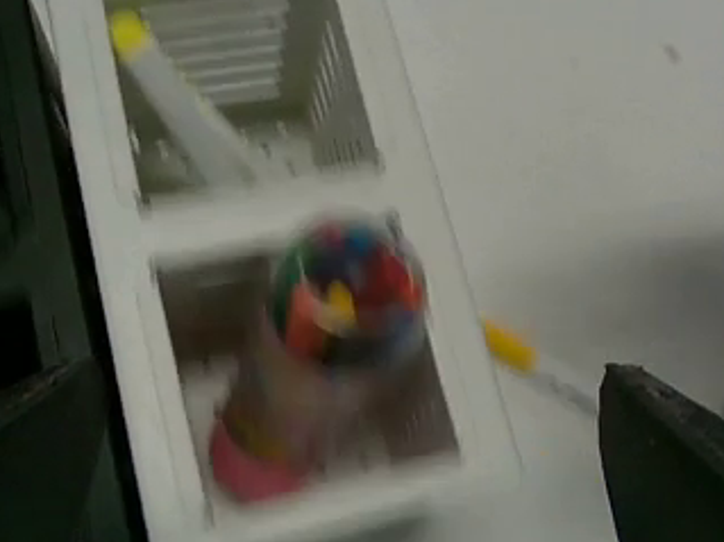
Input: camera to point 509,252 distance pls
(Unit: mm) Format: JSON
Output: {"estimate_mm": 416}
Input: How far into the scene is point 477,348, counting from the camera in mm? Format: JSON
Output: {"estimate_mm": 265}
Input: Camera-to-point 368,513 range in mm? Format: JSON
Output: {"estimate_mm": 245}
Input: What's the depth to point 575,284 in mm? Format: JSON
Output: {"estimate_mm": 416}
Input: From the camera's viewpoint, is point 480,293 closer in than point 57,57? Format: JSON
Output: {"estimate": false}
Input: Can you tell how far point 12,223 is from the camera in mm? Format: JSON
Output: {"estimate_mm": 255}
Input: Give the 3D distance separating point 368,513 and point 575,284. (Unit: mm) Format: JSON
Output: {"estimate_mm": 206}
